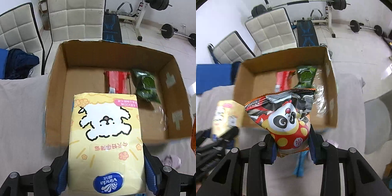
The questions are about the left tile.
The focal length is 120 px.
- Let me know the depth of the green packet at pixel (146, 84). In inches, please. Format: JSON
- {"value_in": 13.0}
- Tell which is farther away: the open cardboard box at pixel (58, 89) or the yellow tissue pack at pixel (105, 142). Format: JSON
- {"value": "open cardboard box"}
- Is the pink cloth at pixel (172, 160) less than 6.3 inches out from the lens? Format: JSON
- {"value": false}
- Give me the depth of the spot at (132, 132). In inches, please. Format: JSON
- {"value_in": 3.7}
